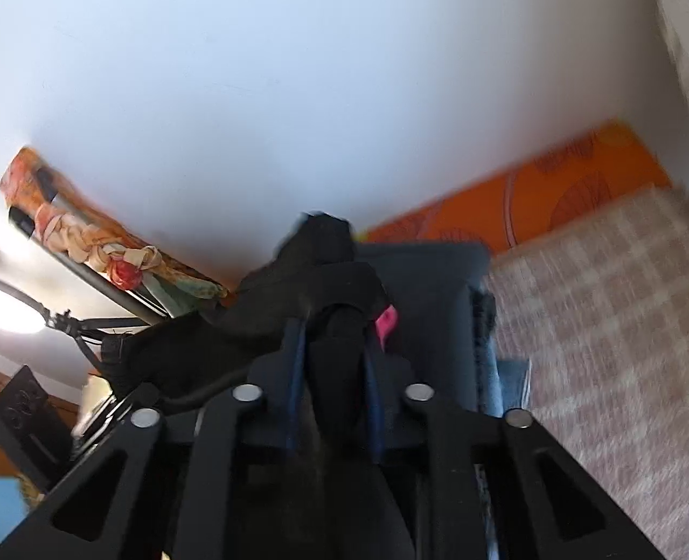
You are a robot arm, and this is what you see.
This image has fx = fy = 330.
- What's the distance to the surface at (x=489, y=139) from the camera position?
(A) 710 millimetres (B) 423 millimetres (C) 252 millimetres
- C
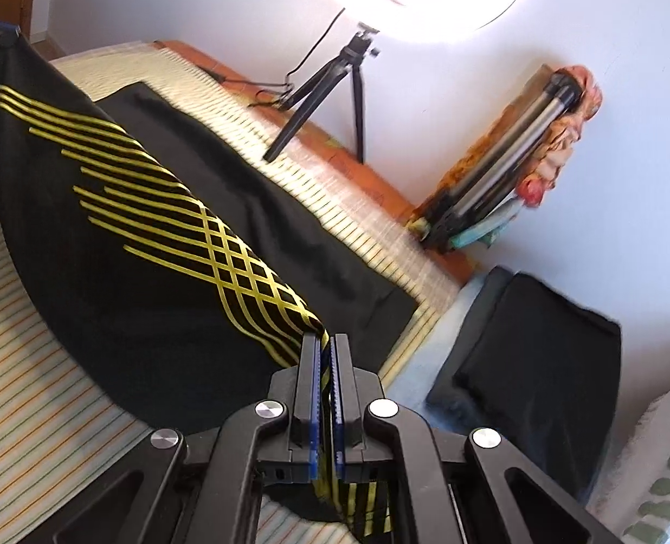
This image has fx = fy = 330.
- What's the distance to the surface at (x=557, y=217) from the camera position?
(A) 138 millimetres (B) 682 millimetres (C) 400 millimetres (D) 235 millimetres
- C
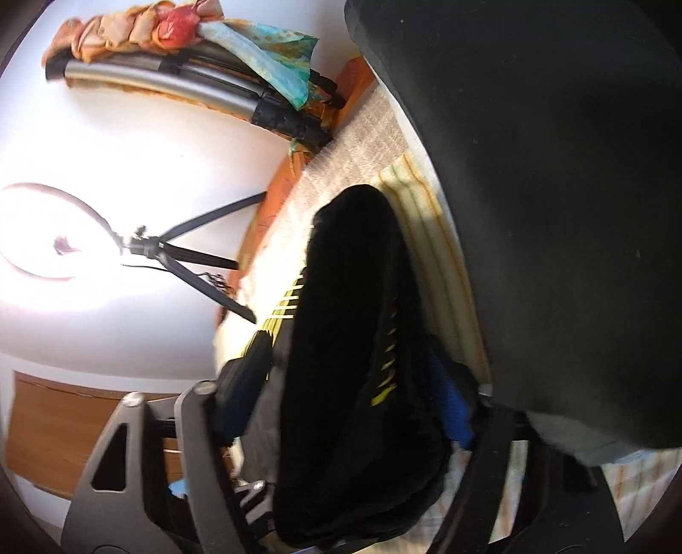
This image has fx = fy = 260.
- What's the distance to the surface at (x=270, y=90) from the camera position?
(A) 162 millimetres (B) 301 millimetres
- A
